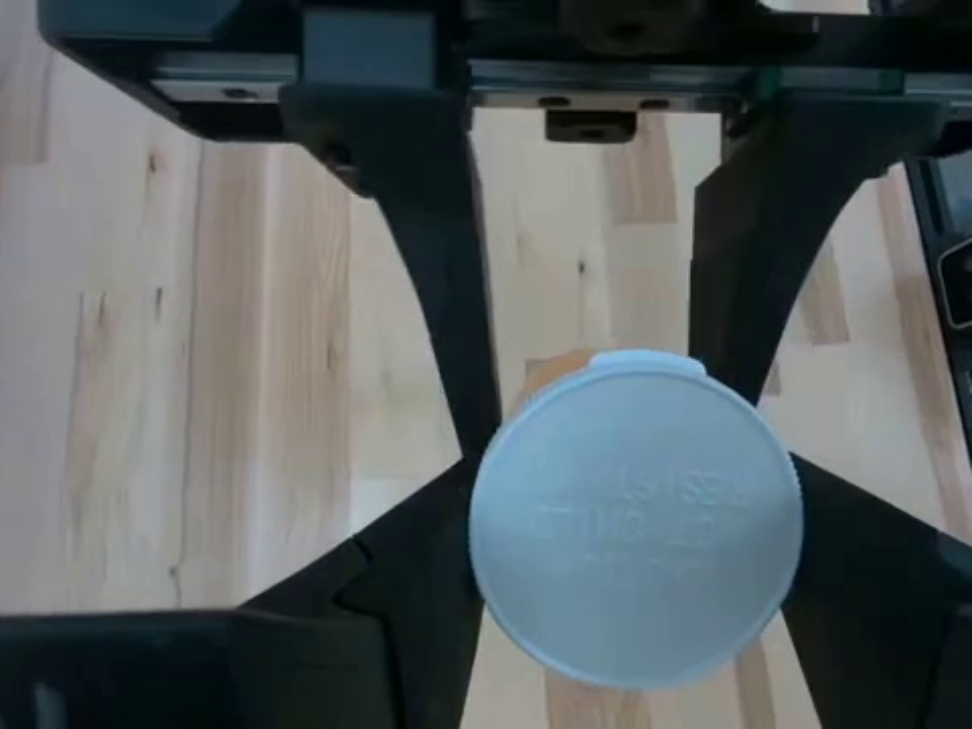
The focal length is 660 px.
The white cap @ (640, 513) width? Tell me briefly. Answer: Approximately 1.8 inches.
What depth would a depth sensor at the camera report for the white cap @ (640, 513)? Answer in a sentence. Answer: The white cap @ (640, 513) sits about 3.4 inches away.
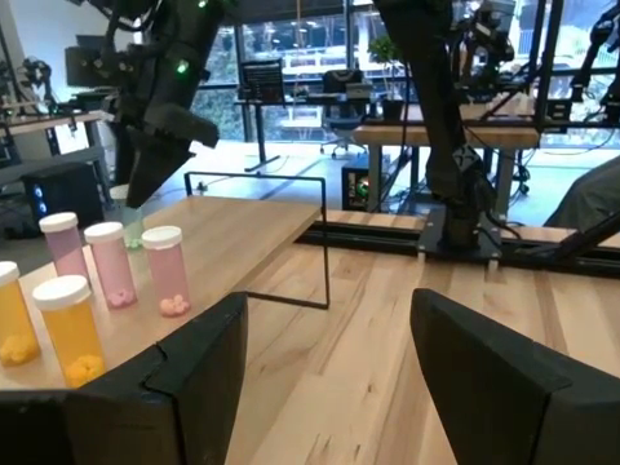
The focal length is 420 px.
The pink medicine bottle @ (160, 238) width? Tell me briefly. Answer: Approximately 0.9 inches.
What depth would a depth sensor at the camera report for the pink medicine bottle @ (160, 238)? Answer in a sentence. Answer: The pink medicine bottle @ (160, 238) sits about 11.1 inches away.
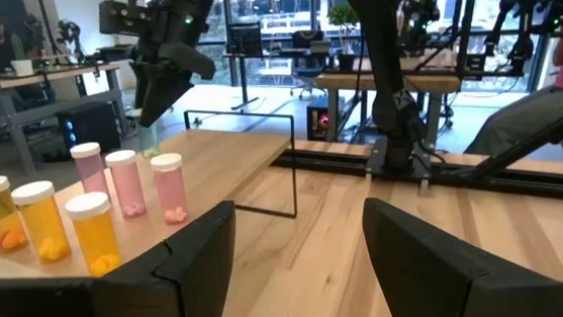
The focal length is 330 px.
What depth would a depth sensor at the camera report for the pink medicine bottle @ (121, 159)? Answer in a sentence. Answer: The pink medicine bottle @ (121, 159) sits about 11.9 inches away.
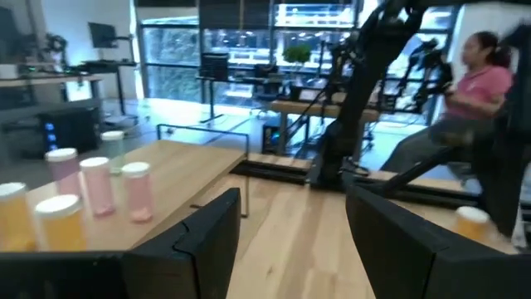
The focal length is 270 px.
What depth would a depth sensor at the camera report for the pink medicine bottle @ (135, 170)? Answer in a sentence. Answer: The pink medicine bottle @ (135, 170) sits about 10.6 inches away.
